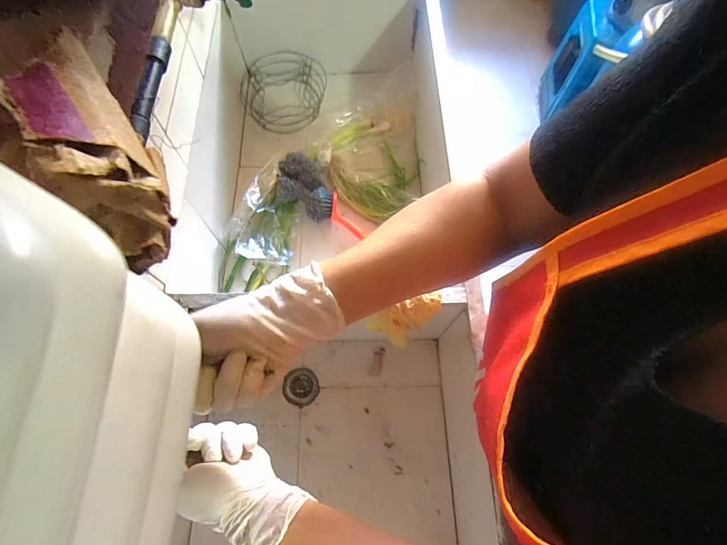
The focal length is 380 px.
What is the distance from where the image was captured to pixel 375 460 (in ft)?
1.995

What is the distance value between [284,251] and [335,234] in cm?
11.1

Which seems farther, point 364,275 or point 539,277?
point 364,275

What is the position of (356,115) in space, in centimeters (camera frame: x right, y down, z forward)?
(-1.9, -36.4, 88.4)

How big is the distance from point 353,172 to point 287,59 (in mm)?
341

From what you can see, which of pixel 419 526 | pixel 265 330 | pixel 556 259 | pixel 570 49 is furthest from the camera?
pixel 570 49

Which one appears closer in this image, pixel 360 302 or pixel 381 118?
pixel 360 302

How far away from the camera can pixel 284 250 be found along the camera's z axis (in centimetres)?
73.2

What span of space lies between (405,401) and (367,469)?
12.5 cm

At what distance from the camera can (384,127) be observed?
86.8cm

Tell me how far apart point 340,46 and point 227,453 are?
90.9 cm

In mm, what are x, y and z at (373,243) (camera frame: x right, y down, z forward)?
(7, -23, 300)

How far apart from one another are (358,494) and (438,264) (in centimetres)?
46.0

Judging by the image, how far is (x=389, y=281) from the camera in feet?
0.961

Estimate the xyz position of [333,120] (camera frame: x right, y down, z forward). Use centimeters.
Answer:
(-7.1, -34.9, 87.4)

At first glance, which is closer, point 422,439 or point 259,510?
point 259,510

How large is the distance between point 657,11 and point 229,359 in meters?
1.421

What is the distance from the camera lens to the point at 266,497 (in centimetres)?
28.8

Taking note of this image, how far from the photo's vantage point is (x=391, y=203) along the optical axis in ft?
2.536

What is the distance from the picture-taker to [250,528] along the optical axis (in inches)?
10.72

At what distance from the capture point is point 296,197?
777 millimetres

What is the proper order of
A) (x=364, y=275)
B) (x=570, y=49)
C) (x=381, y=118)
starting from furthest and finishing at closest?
1. (x=570, y=49)
2. (x=381, y=118)
3. (x=364, y=275)

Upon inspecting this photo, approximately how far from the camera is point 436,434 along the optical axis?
61.4 centimetres
